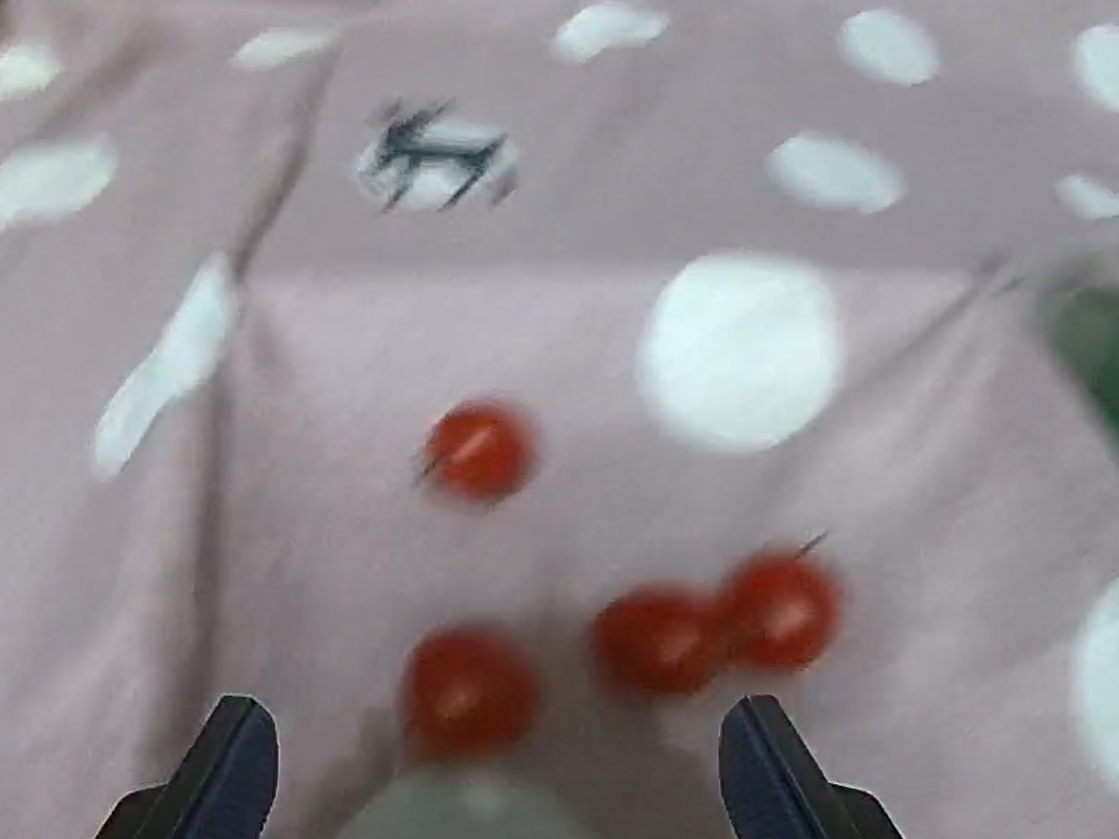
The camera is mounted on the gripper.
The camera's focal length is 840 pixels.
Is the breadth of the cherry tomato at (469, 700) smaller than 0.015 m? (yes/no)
no
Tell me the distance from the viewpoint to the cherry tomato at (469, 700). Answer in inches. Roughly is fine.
7 in
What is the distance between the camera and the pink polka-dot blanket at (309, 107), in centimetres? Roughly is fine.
39 cm
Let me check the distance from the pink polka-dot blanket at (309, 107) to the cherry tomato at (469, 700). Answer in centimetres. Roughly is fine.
34 cm
